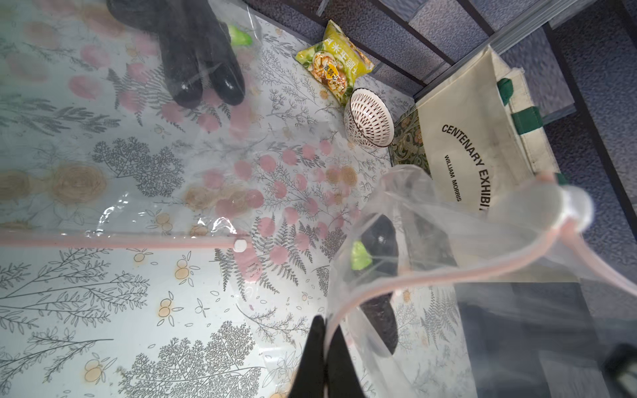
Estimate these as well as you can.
How far sideways must you move the gripper to be aligned with the flat zip-top bag at [241, 179]? Answer in a sentence. With respect to the gripper tips, the lateral displacement of the flat zip-top bag at [241, 179] is 11.1 cm to the left.
How far ahead of the fingertips is the flat zip-top bag at [241, 179], measured along the gripper's pointing direction? Answer in a sentence. The flat zip-top bag at [241, 179] lies ahead of the gripper tips, along the gripper axis, by 22.5 cm.
